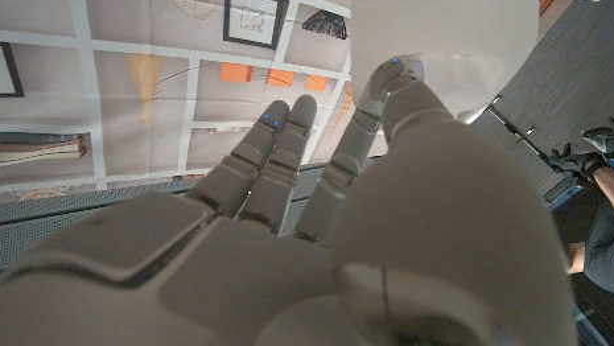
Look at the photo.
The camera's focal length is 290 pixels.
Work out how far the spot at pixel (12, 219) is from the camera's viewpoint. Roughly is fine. roughly 4 ft
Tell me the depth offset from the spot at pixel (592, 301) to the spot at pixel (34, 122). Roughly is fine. roughly -3 ft
